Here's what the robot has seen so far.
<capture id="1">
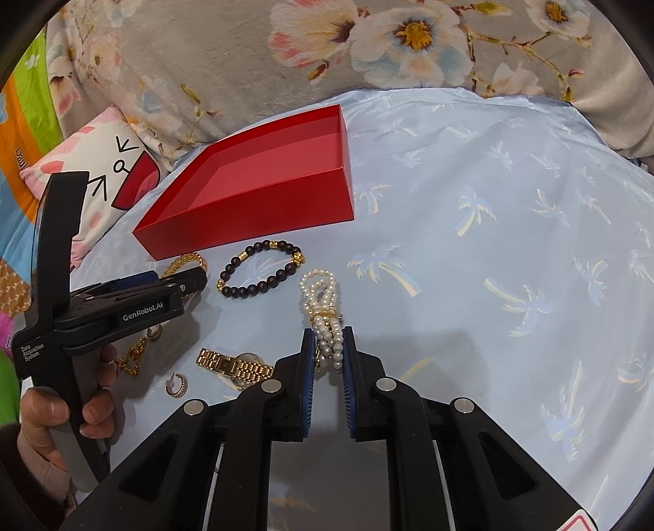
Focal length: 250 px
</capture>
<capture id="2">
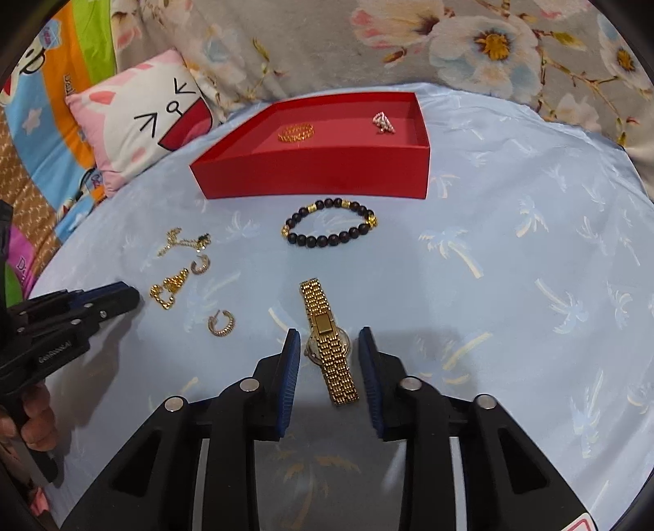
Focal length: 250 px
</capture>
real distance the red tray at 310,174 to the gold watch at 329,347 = 6.0 inches
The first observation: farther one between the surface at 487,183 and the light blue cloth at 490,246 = the surface at 487,183
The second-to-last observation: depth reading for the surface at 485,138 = 9.3 inches
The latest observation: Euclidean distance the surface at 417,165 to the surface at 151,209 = 13.6 inches
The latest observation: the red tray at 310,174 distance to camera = 8.3 inches
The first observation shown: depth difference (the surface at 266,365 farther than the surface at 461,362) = 0.9 inches
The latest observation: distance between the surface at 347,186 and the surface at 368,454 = 7.9 inches
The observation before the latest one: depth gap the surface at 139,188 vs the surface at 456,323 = 14.5 inches
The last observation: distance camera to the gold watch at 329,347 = 5.0 inches
